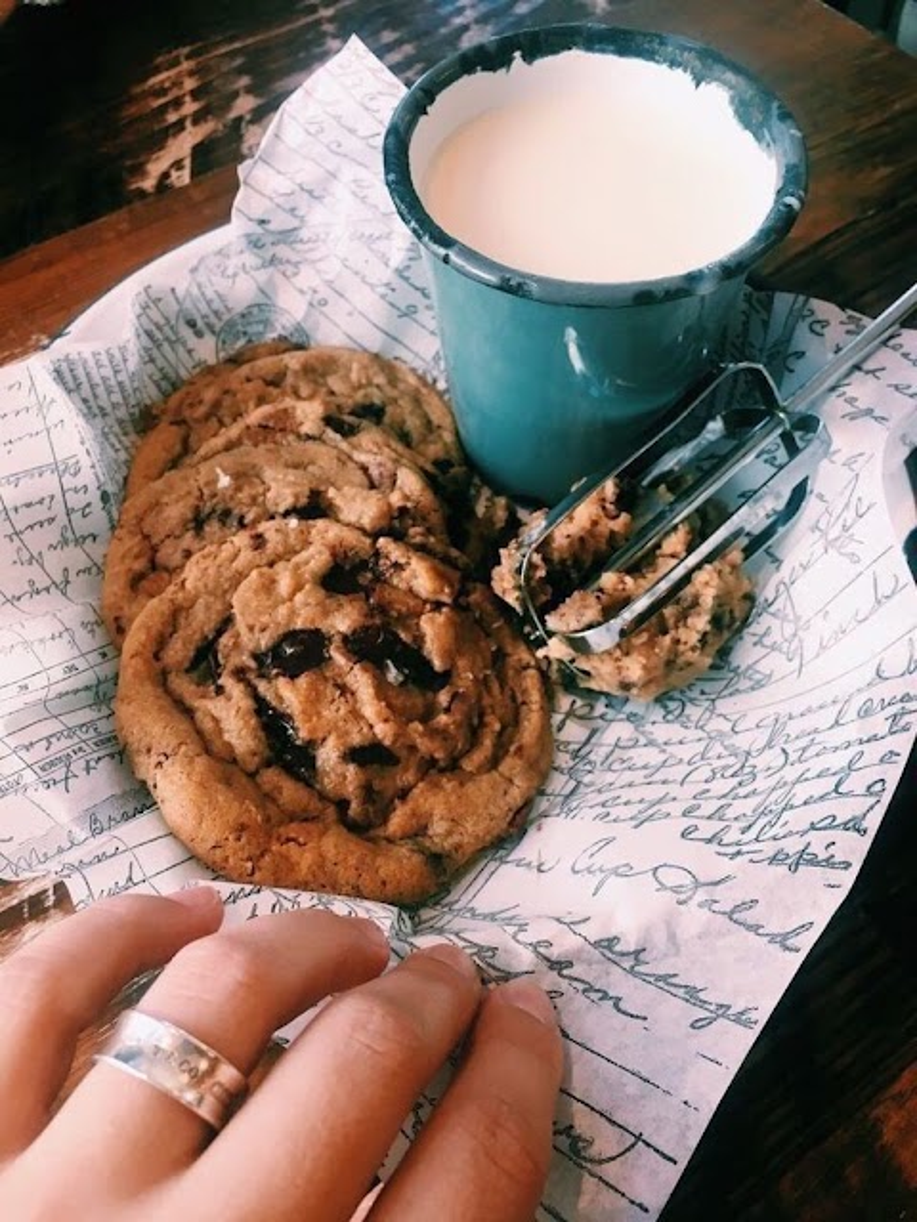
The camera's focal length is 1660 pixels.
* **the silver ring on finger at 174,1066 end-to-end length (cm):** 2
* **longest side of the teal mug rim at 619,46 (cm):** 8
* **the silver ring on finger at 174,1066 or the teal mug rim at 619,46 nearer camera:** silver ring on finger
